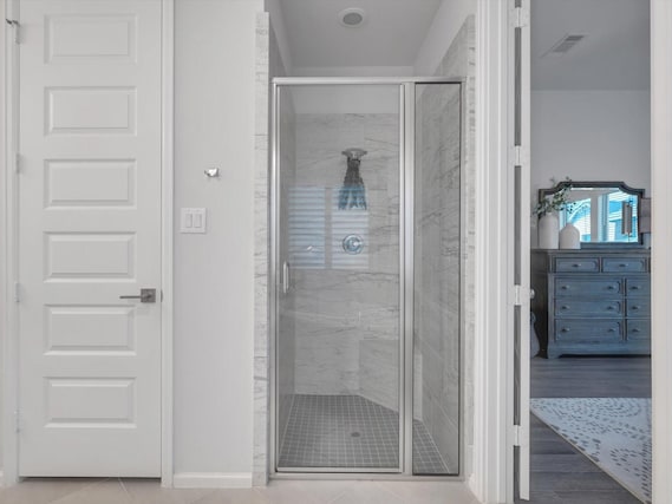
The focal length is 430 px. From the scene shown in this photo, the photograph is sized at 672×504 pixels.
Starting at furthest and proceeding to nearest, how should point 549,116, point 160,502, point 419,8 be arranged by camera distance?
point 549,116, point 419,8, point 160,502

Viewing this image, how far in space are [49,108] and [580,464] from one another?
3229mm

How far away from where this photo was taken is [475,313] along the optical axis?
6.56 feet

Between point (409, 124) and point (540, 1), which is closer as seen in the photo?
point (409, 124)

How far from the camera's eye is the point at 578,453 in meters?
2.40

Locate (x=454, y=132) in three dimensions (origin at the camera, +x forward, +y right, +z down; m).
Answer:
(2.13, 0.58, -0.59)

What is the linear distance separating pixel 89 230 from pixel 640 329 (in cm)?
487

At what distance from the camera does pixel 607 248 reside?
4383 millimetres

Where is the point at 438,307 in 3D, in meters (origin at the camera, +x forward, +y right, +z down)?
(2.15, 0.51, 0.28)

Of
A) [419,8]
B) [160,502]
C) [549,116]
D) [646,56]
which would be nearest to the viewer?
[160,502]

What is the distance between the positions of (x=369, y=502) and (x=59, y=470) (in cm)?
149

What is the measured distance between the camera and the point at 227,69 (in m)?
2.02

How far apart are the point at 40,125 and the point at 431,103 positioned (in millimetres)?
1892

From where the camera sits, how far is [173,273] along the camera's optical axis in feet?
6.63

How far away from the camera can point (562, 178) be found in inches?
183

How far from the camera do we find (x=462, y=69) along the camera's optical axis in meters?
2.13

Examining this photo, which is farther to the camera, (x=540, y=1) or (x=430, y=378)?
(x=540, y=1)

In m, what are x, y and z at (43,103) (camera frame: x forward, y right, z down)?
(2.01, -1.40, -0.71)

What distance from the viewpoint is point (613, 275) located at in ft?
14.2

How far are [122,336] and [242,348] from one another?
58 centimetres

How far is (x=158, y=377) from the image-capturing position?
203 cm

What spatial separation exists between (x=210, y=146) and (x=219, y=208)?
0.30m

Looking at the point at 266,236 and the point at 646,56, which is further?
the point at 646,56
